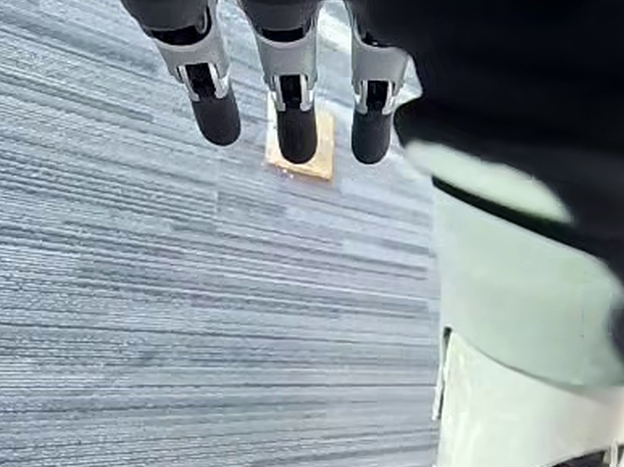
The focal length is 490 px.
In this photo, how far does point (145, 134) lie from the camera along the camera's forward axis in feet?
1.869

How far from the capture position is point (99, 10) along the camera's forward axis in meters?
0.567

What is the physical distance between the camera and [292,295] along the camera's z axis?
0.616 meters

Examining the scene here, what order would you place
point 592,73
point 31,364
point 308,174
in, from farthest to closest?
point 308,174, point 31,364, point 592,73

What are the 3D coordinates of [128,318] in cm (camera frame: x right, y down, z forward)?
(-18.1, 8.5, 53.1)

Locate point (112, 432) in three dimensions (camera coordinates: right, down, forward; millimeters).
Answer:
(-185, 188, 506)

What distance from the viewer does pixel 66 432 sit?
0.491 m

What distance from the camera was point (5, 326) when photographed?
0.485 metres

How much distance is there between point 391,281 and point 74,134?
417 millimetres

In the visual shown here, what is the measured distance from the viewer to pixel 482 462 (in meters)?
0.067

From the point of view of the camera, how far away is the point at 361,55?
14.6 centimetres

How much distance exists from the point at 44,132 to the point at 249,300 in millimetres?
265

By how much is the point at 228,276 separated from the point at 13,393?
214mm

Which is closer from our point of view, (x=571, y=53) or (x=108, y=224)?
(x=571, y=53)

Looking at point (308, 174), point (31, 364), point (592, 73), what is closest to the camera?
point (592, 73)

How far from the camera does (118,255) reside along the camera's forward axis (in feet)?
1.763

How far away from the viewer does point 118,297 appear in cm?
53.0

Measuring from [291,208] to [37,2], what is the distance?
33.3 centimetres

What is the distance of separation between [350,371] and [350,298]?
93 mm

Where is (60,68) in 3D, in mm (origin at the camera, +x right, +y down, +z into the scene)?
(-250, -168, 539)

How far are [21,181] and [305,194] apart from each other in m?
0.297

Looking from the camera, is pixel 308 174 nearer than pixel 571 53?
No
